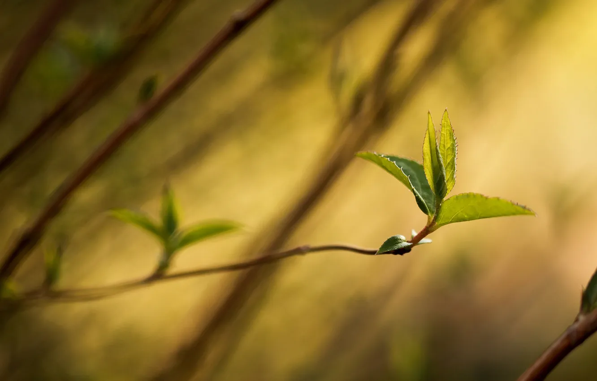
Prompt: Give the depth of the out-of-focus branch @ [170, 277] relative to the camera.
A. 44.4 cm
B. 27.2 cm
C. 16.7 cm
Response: C

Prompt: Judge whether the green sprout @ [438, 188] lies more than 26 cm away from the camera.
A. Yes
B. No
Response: B

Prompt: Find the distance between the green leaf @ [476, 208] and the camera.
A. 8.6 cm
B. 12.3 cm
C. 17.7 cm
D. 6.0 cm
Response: B

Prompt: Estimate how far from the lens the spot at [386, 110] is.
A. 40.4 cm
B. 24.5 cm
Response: B

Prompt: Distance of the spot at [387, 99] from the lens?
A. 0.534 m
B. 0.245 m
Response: B

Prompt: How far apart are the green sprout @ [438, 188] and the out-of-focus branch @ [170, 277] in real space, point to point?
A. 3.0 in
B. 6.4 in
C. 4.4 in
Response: A

